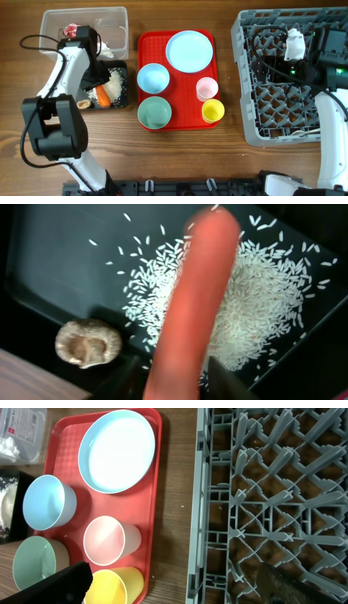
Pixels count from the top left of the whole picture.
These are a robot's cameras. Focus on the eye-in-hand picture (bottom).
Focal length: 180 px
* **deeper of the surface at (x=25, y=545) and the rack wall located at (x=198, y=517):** The surface at (x=25, y=545).
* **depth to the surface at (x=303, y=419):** 29.1 cm.
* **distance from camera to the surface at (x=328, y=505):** 25.9 cm.
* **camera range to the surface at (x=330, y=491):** 25.5 cm.
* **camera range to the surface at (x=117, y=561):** 35.4 cm.
